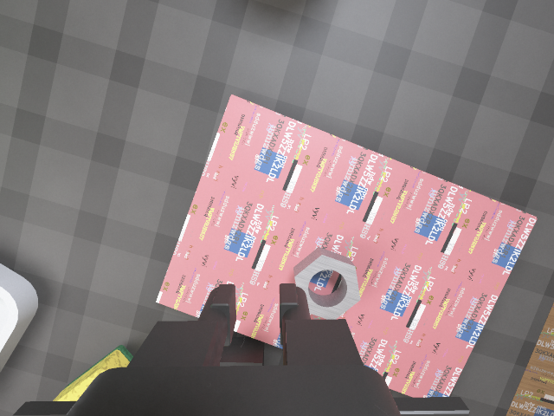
How far forward, along the gripper's axis, is the book from the tips of the jaws?
(a) 33.6 centimeters
(b) 8.1 centimeters
(c) 4.0 centimeters
(d) 16.5 centimeters
b

What is the lateral distance, with direction, from the gripper tips to the book?
(a) right by 6.5 centimeters
(b) left by 6.5 centimeters
a

What's the distance from the claw tips to point column 403, row 77?
(a) 17.7 centimeters
(b) 66.2 centimeters
(c) 34.2 centimeters
(d) 9.1 centimeters
a

Is 3 centimeters more than the distance from the fingertips to the nut?
(a) Yes
(b) No
b

Say which of point column 235, row 269 and point column 463, row 332 is closer to the gripper's fingertips.
(a) point column 463, row 332
(b) point column 235, row 269
b

